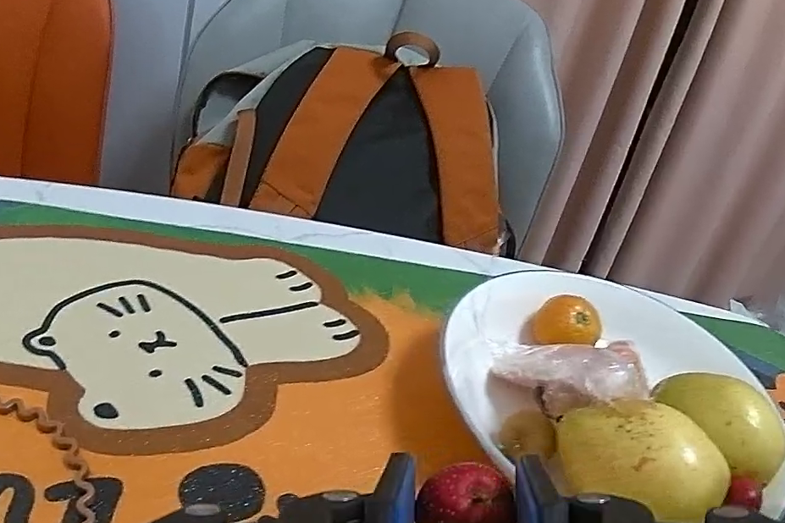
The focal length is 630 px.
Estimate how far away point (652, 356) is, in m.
0.39
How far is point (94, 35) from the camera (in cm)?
69.2
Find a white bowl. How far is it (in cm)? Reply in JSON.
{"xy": [491, 318], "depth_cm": 34.7}
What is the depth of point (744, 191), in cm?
169.3
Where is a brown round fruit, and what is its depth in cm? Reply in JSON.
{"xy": [566, 318], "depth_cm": 35.5}
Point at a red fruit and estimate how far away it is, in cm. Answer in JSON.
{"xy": [463, 509], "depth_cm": 12.7}
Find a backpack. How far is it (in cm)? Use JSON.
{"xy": [345, 135], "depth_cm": 63.1}
